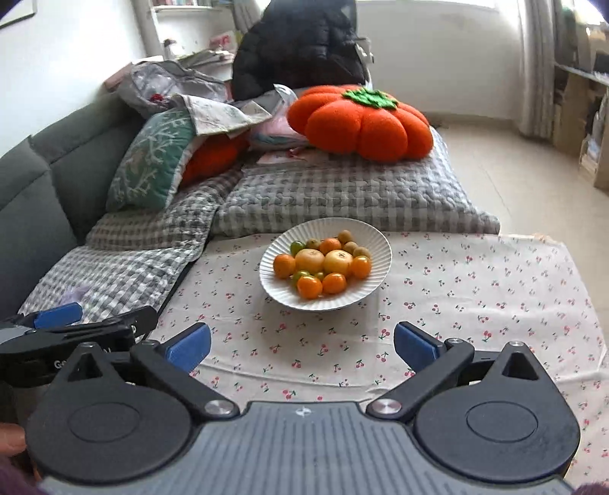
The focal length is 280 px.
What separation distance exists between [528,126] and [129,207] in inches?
102.01

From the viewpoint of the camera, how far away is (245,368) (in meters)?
0.374

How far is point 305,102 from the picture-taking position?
1.980 ft

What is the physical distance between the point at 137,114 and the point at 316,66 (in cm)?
75.6

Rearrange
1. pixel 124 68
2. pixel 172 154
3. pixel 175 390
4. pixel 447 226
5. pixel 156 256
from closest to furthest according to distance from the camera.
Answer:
1. pixel 175 390
2. pixel 447 226
3. pixel 156 256
4. pixel 172 154
5. pixel 124 68

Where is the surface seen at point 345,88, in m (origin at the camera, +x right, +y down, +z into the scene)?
(0.120, -0.475, 0.678)

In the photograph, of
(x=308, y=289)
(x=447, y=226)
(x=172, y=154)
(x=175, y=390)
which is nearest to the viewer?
(x=175, y=390)

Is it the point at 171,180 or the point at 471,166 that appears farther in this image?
the point at 471,166

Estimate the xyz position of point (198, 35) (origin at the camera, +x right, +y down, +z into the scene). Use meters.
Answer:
(-0.781, -1.683, 1.523)

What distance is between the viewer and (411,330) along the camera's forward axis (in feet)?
0.383

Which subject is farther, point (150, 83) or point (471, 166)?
point (471, 166)

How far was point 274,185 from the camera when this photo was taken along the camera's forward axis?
609mm

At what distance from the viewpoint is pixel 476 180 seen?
1.279 meters

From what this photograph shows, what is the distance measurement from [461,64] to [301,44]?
1488mm

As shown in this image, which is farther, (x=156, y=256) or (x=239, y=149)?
(x=239, y=149)

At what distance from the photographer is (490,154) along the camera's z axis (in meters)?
1.487

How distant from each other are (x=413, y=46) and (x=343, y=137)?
191.7cm

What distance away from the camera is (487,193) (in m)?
1.178

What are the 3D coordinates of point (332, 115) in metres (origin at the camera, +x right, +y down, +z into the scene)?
(0.064, -0.307, 0.547)

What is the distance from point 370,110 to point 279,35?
2.898ft

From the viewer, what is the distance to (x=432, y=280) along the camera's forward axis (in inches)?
16.62

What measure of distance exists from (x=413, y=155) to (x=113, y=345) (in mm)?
646

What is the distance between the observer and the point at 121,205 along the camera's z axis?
0.722 meters
